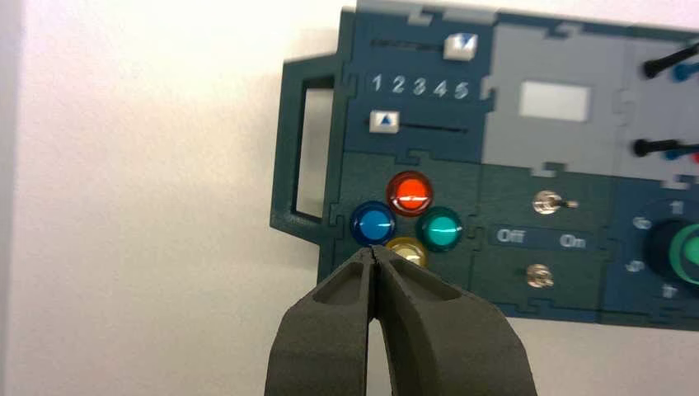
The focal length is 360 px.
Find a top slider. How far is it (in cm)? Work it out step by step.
Pixel: (459, 45)
Edge pixels: (443, 47), (476, 47)
Apparent size = 476 - 443 = 33 px
Real size ~ 2.1 cm
Depth = focal length * real size / apparent size = 360 * 2.1 / 33 = 22.9 cm
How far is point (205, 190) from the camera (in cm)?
33.6
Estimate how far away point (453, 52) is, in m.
0.241
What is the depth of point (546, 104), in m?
0.255
